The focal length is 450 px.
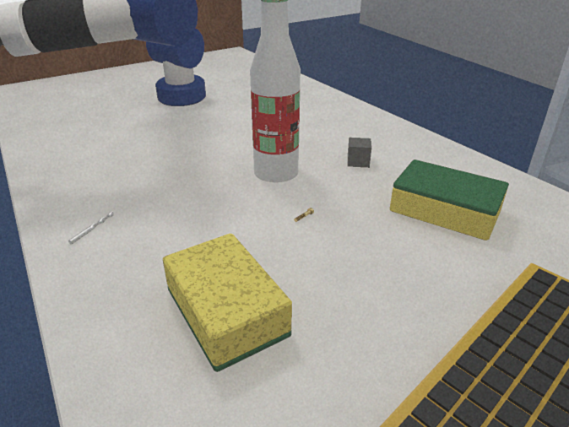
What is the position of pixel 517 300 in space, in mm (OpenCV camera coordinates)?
(196, 73, 388)

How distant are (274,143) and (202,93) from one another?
1.089ft

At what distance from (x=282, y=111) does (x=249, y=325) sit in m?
0.280

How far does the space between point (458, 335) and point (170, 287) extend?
0.817ft

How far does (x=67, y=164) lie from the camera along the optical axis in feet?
2.050

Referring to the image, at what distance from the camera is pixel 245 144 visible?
0.676 metres

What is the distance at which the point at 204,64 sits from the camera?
40.54 inches

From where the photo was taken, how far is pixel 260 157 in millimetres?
570

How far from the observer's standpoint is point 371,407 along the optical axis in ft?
1.064

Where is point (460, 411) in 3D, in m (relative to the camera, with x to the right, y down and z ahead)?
(0.115, 0.129, 0.304)

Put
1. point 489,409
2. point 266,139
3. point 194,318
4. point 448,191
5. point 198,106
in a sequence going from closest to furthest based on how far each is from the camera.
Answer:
point 489,409
point 194,318
point 448,191
point 266,139
point 198,106

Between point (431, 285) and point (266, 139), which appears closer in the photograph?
point (431, 285)

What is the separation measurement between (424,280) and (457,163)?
0.845 feet

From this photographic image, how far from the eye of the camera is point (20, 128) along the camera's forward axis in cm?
72.8

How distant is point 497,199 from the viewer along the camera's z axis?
479mm

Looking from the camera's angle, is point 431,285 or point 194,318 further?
point 431,285

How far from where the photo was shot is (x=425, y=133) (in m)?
0.707
